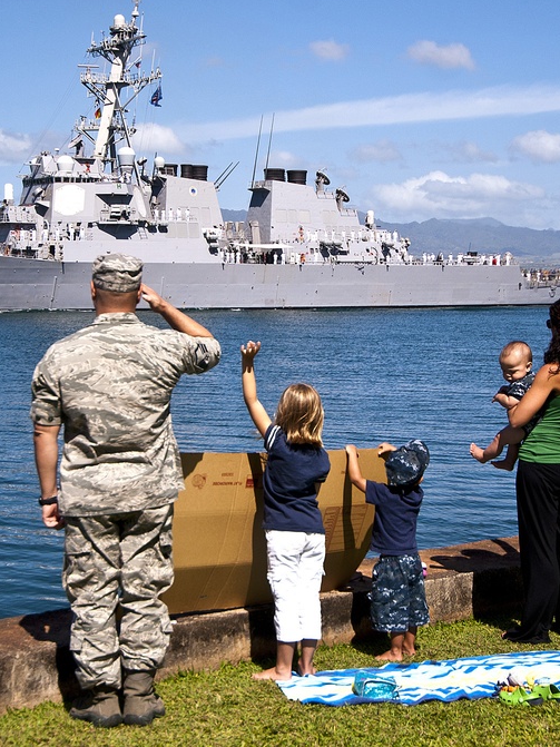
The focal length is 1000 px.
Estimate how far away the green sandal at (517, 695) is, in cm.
358.4
